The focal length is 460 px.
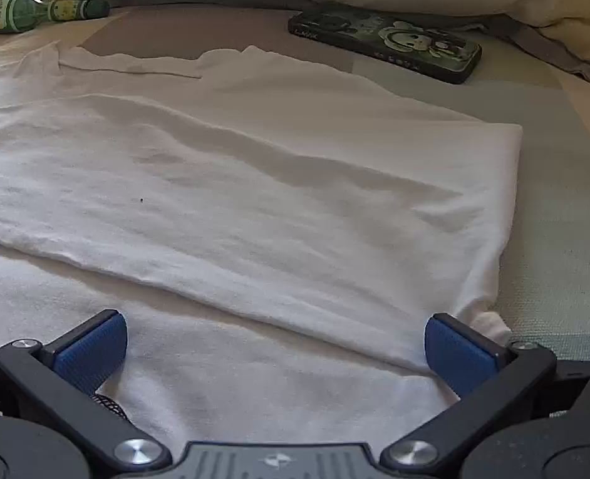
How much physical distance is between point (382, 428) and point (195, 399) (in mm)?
57

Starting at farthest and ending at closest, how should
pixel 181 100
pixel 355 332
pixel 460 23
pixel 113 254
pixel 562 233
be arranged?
pixel 460 23 → pixel 181 100 → pixel 562 233 → pixel 113 254 → pixel 355 332

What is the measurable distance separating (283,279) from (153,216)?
65 millimetres

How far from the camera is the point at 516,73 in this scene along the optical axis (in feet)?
1.09

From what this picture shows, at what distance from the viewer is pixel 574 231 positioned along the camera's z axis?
0.642ft

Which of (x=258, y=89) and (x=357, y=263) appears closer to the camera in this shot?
(x=357, y=263)

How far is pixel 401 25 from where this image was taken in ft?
1.22

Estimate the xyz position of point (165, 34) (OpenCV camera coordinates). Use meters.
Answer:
(-0.113, -0.180, 0.372)

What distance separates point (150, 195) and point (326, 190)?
7.9cm

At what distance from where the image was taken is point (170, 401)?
136mm

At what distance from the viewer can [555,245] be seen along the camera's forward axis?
18.8 centimetres

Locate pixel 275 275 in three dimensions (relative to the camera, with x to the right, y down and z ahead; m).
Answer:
(-0.007, 0.013, 0.169)

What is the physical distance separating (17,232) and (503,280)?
207mm

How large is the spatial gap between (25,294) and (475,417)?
16.3 centimetres

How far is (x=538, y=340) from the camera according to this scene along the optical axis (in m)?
0.15

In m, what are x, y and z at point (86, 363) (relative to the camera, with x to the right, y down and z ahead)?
(-0.052, 0.032, 0.106)

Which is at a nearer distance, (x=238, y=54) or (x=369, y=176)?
(x=369, y=176)

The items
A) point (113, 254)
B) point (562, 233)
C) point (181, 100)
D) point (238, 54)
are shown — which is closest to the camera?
point (113, 254)

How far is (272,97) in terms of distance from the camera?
0.904 ft

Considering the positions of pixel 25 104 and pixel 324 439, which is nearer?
pixel 324 439

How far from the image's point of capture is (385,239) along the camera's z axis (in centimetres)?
18.3

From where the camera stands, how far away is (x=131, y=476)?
53 mm

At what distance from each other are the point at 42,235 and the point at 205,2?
0.36 metres
